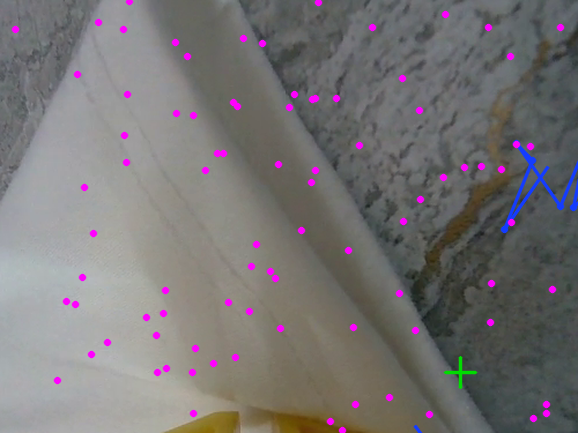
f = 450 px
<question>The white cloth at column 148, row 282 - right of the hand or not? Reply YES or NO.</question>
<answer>NO</answer>
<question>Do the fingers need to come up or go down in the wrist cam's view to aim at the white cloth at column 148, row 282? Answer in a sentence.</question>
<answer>To face the white cloth at column 148, row 282 head-on, the arm should shift in its camera frame up.</answer>
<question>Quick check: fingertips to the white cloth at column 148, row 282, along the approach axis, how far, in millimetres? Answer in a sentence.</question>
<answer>The forward distance from the fingertips along the approach axis to the white cloth at column 148, row 282 is 20 millimetres.</answer>
